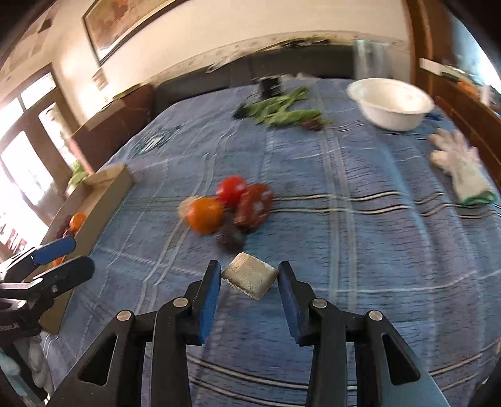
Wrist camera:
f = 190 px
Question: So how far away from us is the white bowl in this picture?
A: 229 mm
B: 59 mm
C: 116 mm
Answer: A

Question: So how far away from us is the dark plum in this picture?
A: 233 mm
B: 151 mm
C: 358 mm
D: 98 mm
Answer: B

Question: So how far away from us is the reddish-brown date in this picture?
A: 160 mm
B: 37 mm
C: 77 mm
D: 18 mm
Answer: A

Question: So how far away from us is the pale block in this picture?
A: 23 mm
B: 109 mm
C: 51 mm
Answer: B

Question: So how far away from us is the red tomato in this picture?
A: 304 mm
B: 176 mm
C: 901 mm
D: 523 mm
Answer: B

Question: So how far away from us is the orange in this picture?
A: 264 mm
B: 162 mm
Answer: B

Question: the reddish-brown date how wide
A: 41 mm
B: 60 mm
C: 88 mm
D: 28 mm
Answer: D

